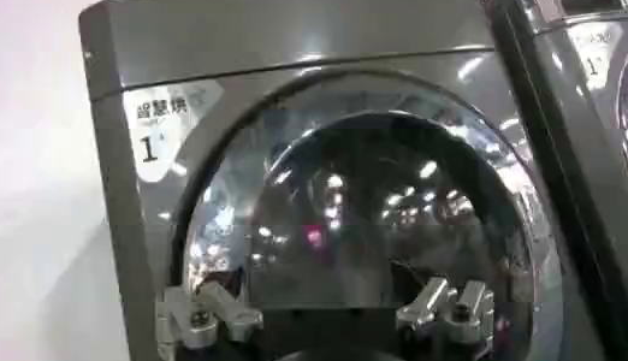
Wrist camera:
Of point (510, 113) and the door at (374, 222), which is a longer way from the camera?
Point (510, 113)
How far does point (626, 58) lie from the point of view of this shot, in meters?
Roughly 0.807 m
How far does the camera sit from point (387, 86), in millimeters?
Roughly 607 mm
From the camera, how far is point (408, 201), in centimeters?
Roughly 62.0 cm
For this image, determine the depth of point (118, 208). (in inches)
Roughly 19.6 in
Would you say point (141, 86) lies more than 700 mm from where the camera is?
No
